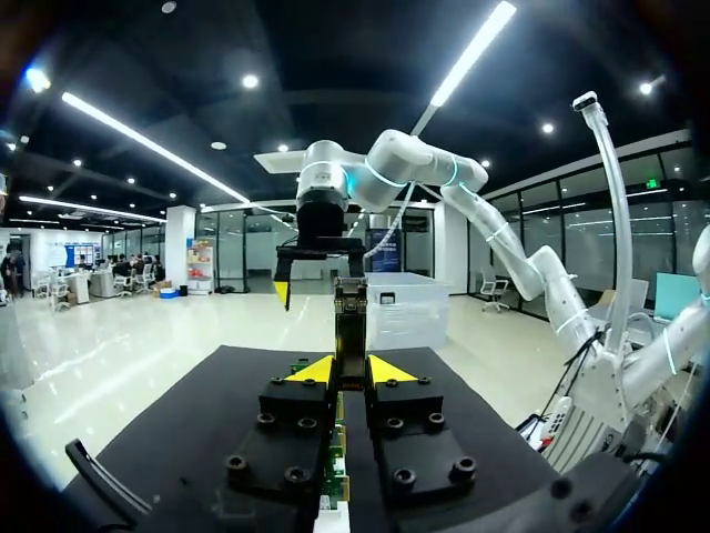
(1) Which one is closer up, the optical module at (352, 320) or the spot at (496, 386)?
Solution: The optical module at (352, 320).
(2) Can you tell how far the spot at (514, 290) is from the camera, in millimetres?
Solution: Around 4516 mm.
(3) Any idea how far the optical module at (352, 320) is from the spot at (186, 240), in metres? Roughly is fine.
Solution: Around 6.57 m.
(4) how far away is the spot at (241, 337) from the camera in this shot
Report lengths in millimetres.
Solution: Around 2721 mm.
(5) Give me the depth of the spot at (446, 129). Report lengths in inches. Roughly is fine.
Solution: Around 98 in.
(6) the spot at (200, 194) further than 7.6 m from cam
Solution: Nope.
